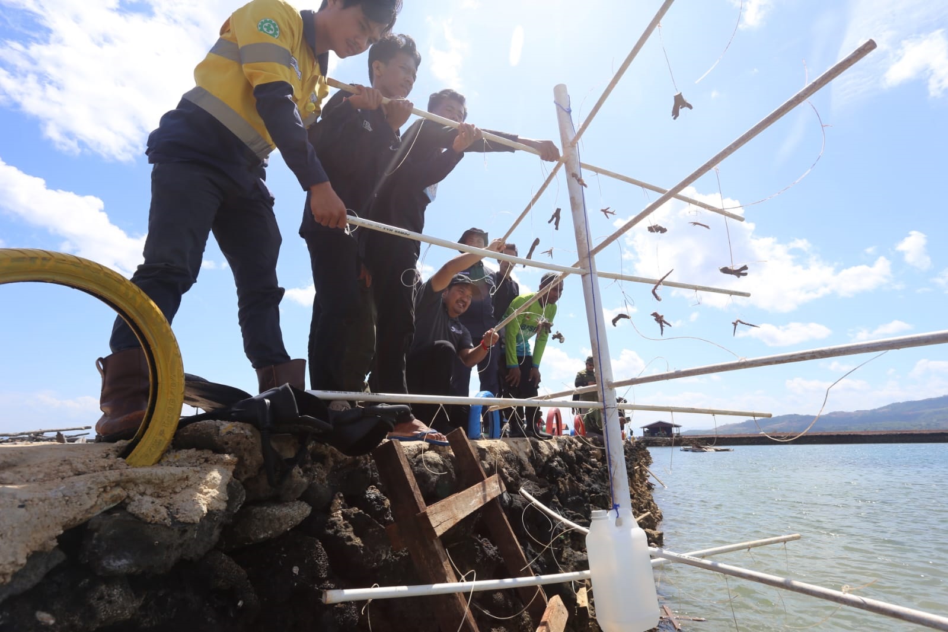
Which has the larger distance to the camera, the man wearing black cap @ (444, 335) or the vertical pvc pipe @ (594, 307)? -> The man wearing black cap.
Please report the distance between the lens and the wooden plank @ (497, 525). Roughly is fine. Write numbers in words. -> Two hundred thirty-four centimetres.
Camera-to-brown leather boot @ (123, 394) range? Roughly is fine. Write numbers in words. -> One hundred fifty-four centimetres.
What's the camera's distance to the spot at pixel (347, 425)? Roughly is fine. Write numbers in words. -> One hundred seventy-three centimetres.
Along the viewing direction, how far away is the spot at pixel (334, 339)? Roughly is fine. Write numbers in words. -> Two hundred twenty-nine centimetres.
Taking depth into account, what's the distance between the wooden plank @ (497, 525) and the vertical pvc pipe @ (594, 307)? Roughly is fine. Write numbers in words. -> One hundred two centimetres.
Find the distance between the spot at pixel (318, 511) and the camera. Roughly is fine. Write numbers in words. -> One hundred seventy-seven centimetres.
